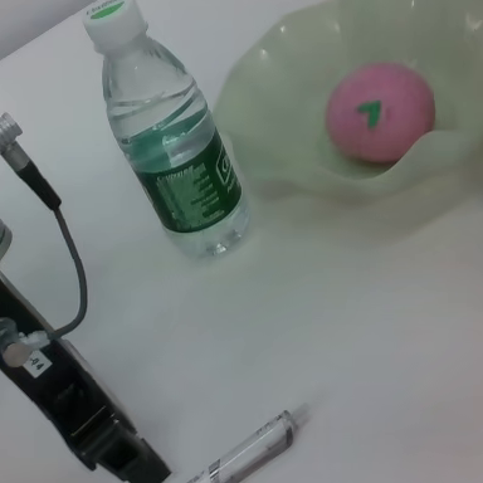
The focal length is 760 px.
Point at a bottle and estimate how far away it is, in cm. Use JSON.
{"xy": [160, 118], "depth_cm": 44.6}
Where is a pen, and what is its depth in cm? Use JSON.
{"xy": [272, 439], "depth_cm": 39.6}
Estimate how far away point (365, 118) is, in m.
0.483
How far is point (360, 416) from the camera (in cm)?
38.9
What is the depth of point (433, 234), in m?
0.455
